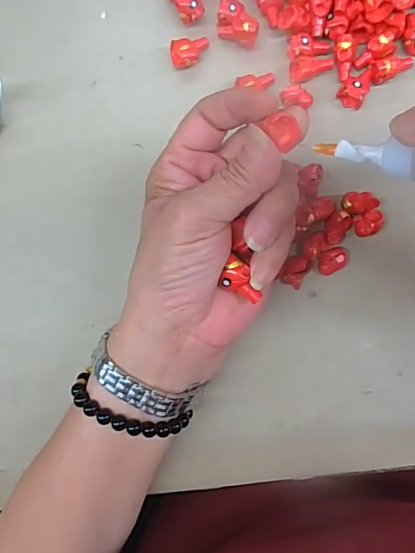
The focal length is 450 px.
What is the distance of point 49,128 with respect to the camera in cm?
29.7

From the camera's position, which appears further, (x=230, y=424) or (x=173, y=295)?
(x=230, y=424)

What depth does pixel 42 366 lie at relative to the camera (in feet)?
0.987

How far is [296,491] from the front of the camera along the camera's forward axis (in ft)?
0.977

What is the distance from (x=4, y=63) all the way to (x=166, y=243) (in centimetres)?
20.0

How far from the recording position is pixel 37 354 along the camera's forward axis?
0.301 m

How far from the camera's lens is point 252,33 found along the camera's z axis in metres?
0.279

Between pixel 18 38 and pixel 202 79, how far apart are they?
12.8 centimetres

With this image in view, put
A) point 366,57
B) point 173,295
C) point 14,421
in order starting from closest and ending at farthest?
point 173,295 → point 366,57 → point 14,421

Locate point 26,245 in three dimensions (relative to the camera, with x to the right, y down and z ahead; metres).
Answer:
(-0.120, -0.021, 0.303)

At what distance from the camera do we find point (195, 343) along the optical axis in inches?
8.85

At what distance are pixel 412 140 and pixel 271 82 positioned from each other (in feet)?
0.508

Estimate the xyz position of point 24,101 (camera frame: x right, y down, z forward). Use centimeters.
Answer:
(-12.2, -11.7, 29.8)

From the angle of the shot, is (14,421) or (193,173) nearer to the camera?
(193,173)

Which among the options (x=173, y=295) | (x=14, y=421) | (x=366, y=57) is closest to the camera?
(x=173, y=295)

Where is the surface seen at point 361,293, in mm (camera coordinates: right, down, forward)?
(97, 10, 286)

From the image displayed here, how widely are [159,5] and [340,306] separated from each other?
0.233m

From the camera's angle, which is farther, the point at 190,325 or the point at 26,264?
the point at 26,264

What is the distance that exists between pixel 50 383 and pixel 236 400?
12.1 centimetres

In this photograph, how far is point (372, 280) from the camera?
28.4 cm

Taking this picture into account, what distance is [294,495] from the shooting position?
0.961 feet

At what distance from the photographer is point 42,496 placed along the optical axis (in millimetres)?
255

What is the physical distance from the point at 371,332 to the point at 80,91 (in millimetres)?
244
